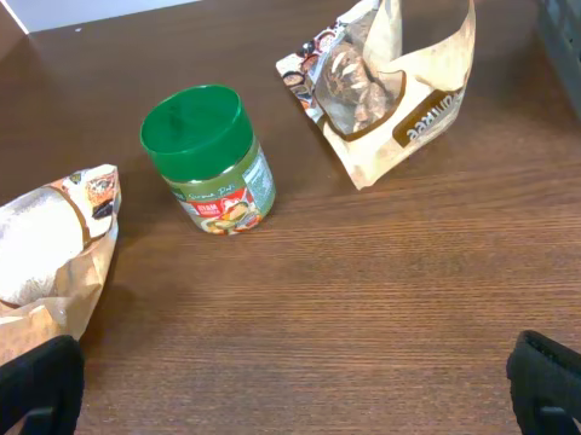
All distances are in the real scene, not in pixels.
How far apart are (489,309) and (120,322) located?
23.0 centimetres

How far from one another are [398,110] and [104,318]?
0.249 meters

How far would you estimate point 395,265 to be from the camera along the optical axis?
0.242 metres

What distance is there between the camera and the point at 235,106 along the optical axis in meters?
0.236

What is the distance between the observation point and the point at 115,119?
42.8 cm

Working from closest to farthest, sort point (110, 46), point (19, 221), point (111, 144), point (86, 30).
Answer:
point (19, 221) < point (111, 144) < point (110, 46) < point (86, 30)

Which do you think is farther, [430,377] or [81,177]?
[81,177]

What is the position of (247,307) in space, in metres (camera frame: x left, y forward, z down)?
(0.027, 0.249, 0.057)

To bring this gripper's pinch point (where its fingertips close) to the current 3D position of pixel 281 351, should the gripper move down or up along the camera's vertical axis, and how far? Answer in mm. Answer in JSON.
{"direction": "down", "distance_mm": 43}

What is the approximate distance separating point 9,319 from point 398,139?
26.0cm

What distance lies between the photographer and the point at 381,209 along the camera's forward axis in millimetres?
271

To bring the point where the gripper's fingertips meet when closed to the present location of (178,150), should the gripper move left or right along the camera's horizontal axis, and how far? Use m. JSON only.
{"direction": "left", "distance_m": 0.068}

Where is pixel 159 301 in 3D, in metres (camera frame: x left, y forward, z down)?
(0.088, 0.269, 0.056)

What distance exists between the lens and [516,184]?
0.840 ft

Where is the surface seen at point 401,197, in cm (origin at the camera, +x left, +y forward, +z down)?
(-7.8, 27.3, -1.4)

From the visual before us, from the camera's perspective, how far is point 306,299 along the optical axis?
243 mm

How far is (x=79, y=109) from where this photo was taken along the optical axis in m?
0.460

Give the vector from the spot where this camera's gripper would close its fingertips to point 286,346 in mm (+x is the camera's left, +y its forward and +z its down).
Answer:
(7, 132, 41)

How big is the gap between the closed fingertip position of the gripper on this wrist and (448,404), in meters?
0.133

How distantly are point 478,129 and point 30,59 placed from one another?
617 mm

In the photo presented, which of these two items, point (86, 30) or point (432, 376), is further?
point (86, 30)

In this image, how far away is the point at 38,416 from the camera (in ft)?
0.227

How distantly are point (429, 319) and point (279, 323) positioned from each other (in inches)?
3.45

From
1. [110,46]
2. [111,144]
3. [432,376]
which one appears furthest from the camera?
[110,46]

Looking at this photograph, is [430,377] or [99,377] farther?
[430,377]

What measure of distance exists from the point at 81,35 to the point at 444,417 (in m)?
0.677

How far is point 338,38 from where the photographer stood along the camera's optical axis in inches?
13.21
